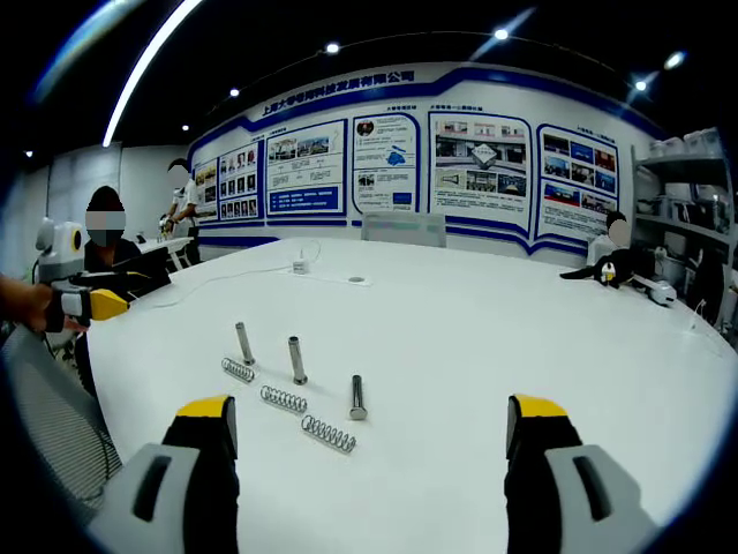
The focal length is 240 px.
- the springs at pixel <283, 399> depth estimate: 0.220m.
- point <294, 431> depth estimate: 0.190m.
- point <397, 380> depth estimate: 0.268m.
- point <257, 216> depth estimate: 2.922m.
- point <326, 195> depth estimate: 2.458m.
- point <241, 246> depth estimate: 3.236m.
